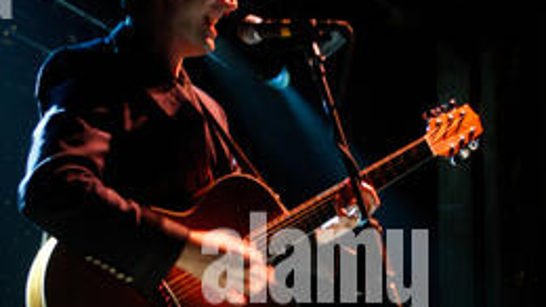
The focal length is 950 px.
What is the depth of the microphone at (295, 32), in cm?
270.5
